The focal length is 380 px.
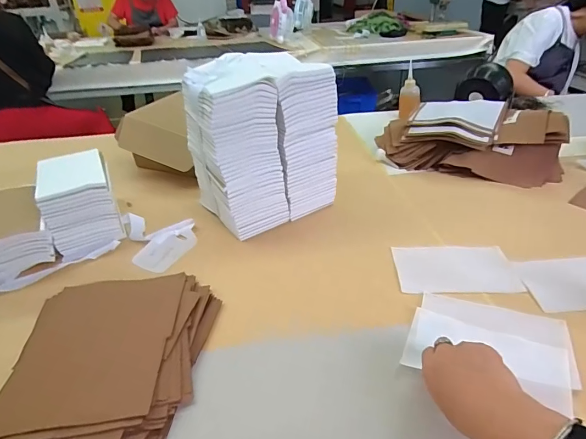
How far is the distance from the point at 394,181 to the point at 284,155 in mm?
300

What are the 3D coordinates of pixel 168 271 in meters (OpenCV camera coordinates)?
(-0.205, 0.086, 0.632)

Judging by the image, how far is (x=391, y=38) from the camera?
2.47 m

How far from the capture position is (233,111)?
59.3 cm

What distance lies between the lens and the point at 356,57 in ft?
7.53

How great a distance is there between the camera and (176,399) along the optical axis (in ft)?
1.43

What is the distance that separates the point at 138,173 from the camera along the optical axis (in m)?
0.94

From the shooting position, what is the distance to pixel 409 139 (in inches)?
36.10

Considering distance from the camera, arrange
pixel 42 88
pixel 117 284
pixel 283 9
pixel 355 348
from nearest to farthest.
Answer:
pixel 355 348 < pixel 117 284 < pixel 42 88 < pixel 283 9

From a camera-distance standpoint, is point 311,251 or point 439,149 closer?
point 311,251

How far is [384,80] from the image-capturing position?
2.59 metres

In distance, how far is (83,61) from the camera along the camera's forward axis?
6.700ft

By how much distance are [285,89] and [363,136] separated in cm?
50.0

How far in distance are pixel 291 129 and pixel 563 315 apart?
483 millimetres

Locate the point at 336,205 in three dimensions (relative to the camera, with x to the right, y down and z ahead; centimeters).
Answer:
(8.9, -2.9, 78.1)

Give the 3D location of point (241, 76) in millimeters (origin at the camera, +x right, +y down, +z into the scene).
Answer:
(-80, -222, 595)

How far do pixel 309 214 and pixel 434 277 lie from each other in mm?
275

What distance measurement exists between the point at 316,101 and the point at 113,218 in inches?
16.75

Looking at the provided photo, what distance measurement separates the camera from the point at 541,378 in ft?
1.45

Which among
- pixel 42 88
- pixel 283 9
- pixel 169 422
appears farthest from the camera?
pixel 283 9

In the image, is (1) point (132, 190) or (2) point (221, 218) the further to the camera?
(1) point (132, 190)

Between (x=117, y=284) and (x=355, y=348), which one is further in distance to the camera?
(x=117, y=284)

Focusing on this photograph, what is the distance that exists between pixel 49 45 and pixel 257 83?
2.39 m
